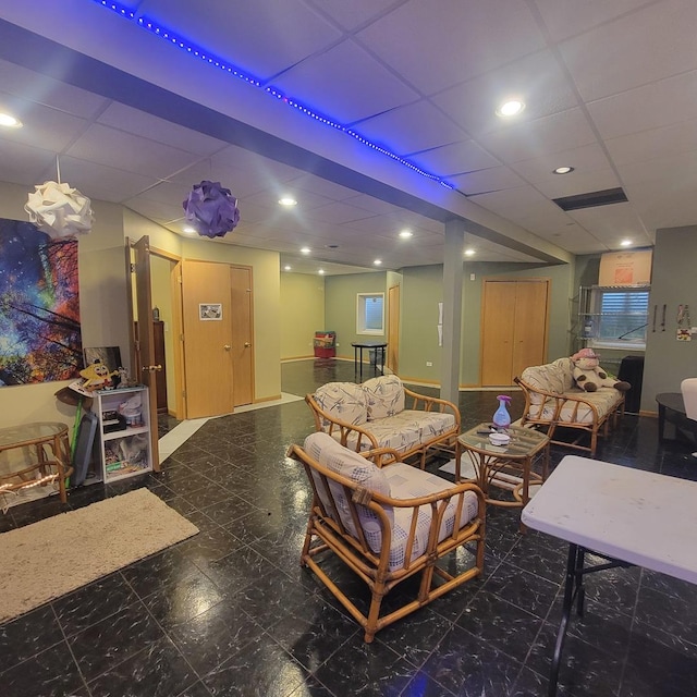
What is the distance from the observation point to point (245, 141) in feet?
6.89

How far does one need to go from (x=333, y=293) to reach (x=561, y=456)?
8.73 m

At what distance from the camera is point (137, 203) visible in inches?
145

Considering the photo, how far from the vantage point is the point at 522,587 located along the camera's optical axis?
213 centimetres

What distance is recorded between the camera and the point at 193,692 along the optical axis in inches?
61.0

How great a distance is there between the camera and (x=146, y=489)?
329cm

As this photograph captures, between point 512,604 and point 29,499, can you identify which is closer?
point 512,604

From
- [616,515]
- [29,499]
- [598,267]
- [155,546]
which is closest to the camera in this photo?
[616,515]

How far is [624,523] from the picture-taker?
52.9 inches

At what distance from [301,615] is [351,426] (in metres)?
1.29

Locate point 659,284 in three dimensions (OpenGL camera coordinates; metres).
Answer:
(4.25, 0.87, -5.41)

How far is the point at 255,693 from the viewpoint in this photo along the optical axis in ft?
5.06

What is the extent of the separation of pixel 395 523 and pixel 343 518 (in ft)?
0.83

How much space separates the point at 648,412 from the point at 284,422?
514 cm

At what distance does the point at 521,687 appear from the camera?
156cm

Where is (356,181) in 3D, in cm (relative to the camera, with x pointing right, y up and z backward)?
(6, 115, -272)

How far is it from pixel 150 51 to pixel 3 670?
263cm

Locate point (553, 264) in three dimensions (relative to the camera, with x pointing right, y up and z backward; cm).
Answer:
(372, 153, -717)

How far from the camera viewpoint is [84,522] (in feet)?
9.05

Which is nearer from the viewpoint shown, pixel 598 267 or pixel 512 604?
pixel 512 604

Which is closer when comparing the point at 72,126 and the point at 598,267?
the point at 72,126

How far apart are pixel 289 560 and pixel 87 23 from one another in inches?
106

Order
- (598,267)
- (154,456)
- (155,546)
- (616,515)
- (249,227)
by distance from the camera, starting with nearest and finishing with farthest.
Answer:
(616,515) < (155,546) < (154,456) < (249,227) < (598,267)
